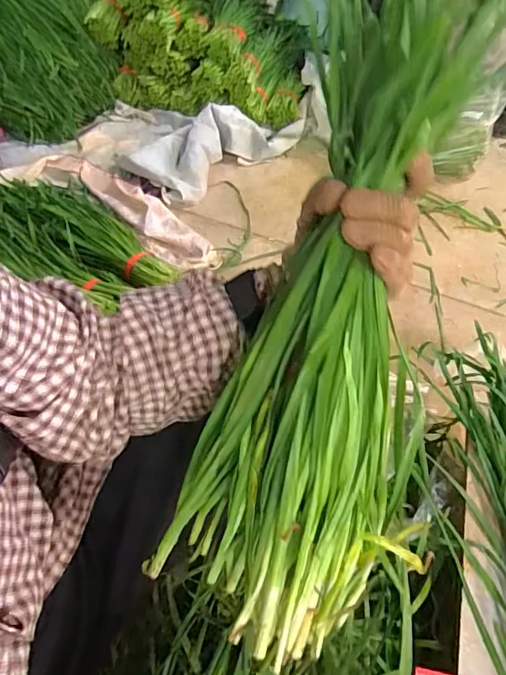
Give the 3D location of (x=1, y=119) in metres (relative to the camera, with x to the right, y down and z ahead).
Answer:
(-0.706, -0.614, 1.348)

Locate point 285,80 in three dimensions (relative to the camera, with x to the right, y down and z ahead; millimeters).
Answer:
(105, -825, 1506)

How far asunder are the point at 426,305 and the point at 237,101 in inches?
32.31

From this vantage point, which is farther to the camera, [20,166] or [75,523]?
[20,166]

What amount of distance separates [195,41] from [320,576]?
1.476 metres

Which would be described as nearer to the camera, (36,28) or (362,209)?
(362,209)

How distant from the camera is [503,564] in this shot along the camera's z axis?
0.492 meters

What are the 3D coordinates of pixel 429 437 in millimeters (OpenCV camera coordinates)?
(255, 143, 672)

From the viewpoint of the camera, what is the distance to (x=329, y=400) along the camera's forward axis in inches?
11.22

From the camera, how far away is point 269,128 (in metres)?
1.448

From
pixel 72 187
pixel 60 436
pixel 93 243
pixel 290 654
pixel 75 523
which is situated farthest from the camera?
pixel 72 187

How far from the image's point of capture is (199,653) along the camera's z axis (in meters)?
0.483

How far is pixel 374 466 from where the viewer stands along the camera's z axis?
0.967ft

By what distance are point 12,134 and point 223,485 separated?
1.391m

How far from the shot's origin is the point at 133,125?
1.451 meters

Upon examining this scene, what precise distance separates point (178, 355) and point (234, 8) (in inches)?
61.34

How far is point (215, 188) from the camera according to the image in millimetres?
1295

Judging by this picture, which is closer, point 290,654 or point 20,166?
point 290,654

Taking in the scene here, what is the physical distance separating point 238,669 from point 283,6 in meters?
1.874

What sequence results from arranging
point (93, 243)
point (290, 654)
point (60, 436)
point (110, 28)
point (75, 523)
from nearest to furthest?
point (290, 654) < point (60, 436) < point (75, 523) < point (93, 243) < point (110, 28)

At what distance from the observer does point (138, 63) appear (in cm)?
141.5

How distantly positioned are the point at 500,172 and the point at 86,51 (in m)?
1.280

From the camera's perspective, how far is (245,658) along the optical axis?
48.5 centimetres
